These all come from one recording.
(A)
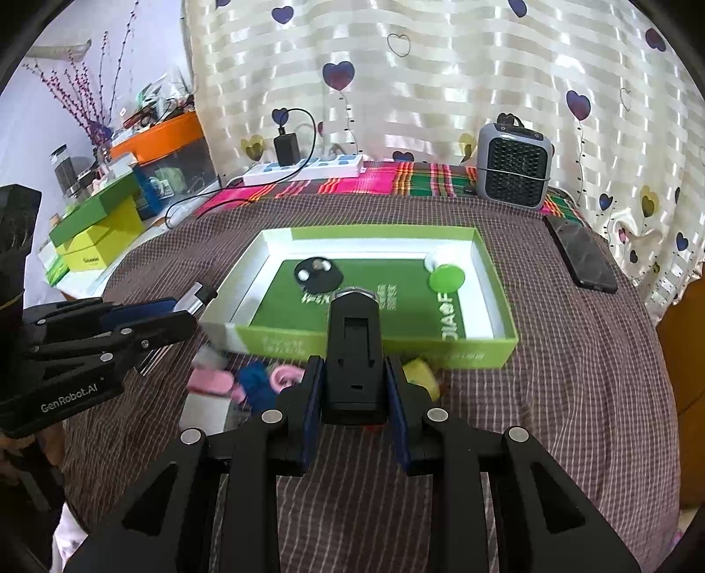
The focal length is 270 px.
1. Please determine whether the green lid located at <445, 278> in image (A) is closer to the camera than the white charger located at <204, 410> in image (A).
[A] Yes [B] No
[B] No
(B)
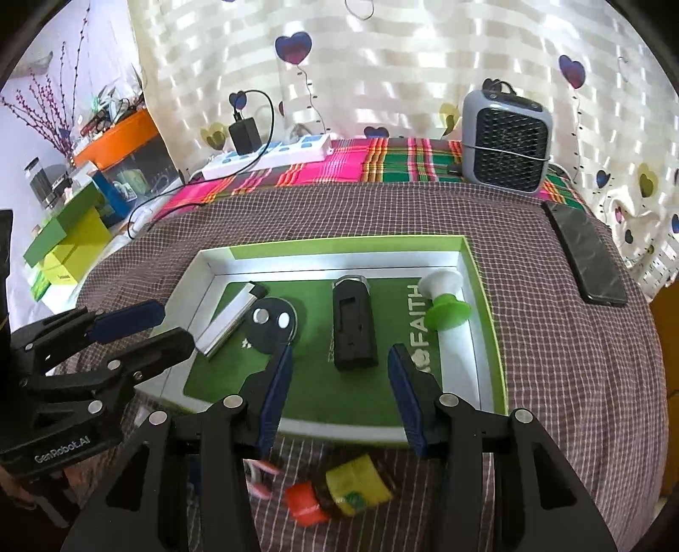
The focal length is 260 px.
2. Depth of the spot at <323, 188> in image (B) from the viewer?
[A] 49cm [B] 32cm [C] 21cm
[B] 32cm
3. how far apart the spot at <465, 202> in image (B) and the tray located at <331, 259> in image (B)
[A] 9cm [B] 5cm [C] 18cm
[C] 18cm
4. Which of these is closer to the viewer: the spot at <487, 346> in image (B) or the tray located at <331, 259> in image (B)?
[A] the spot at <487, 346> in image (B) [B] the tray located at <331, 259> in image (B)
[A] the spot at <487, 346> in image (B)
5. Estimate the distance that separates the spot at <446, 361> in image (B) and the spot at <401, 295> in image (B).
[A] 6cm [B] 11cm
[A] 6cm
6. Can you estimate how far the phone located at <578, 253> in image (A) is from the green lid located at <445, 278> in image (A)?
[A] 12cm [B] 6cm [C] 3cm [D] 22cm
[D] 22cm
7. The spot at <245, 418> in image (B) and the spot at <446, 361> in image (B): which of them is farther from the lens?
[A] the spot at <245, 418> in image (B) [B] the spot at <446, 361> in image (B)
[B] the spot at <446, 361> in image (B)
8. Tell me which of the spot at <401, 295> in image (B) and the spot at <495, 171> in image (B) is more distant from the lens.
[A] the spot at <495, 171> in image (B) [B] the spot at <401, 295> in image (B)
[A] the spot at <495, 171> in image (B)
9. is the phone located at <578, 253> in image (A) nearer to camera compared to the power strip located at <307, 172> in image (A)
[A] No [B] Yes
[B] Yes
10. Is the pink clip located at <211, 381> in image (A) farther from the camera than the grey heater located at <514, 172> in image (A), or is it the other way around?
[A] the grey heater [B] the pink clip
[A] the grey heater
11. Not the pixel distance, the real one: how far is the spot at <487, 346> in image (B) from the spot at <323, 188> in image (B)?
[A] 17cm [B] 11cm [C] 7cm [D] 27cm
[D] 27cm
